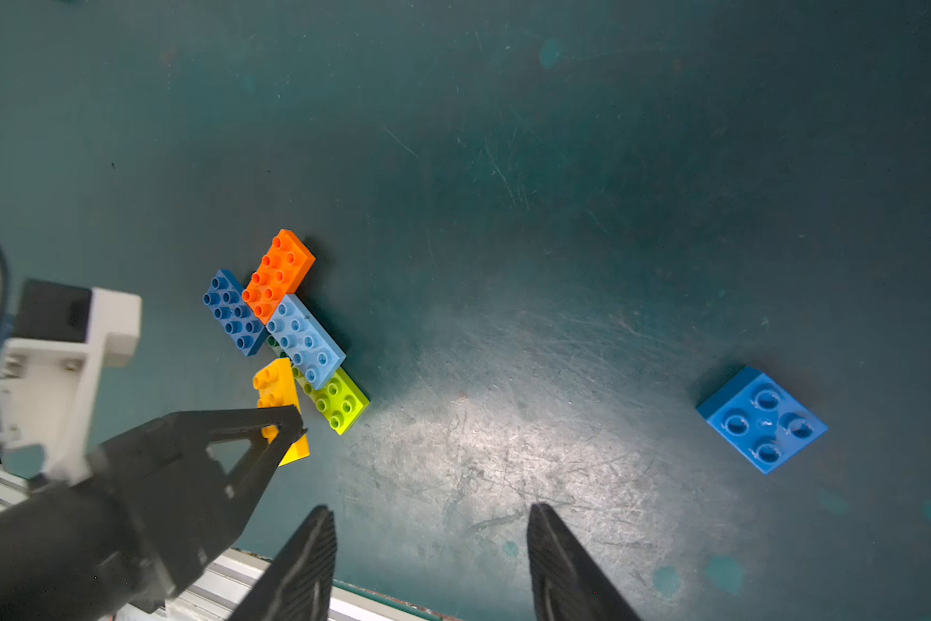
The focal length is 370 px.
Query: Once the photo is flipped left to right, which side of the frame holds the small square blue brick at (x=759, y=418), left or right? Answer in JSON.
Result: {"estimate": "left"}
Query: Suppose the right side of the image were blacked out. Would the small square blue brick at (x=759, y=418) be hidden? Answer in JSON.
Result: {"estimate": "yes"}
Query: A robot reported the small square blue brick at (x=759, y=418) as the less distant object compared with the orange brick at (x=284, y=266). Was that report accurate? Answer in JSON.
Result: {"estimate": "yes"}
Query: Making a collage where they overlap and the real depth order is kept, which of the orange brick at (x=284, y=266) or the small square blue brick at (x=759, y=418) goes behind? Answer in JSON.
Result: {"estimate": "the orange brick"}
